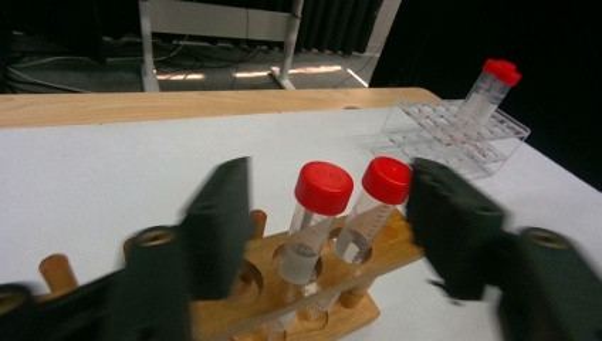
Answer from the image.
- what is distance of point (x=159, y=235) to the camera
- Somewhere near 0.067 metres.
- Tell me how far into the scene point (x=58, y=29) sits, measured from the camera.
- Estimated at 1.380 metres.
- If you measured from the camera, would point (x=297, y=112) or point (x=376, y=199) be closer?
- Pretty sure it's point (x=376, y=199).
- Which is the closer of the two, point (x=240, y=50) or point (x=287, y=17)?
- Pretty sure it's point (x=287, y=17).
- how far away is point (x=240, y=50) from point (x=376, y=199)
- Roughly 2.218 metres in a straight line.
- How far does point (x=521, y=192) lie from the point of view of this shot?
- 0.393 metres.
